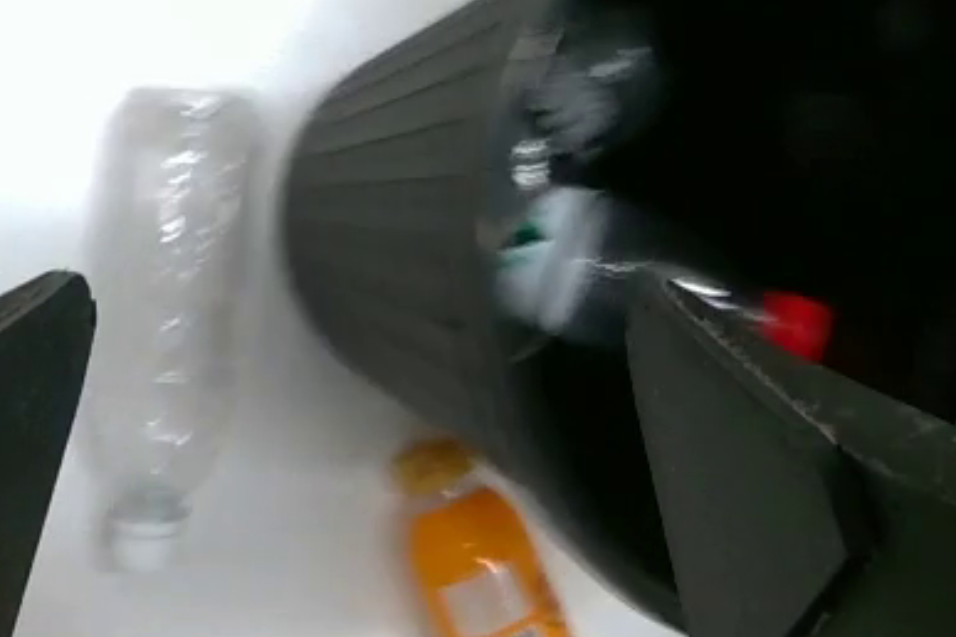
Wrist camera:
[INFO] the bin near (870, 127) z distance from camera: 373 mm
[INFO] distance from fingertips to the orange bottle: 362 mm
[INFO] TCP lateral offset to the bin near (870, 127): 190 mm right
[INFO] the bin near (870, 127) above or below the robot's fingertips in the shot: above
